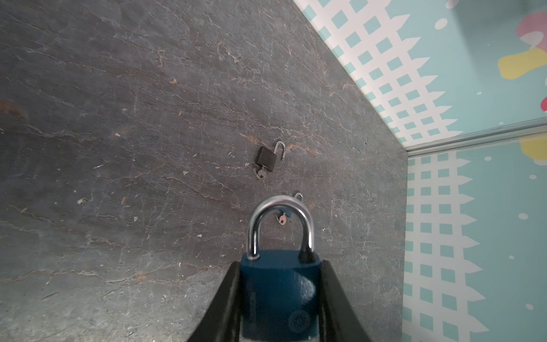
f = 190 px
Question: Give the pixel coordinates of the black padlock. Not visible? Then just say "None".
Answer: [265, 158]

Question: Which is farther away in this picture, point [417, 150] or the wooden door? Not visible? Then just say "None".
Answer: None

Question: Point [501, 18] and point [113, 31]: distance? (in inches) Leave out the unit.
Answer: 26.5

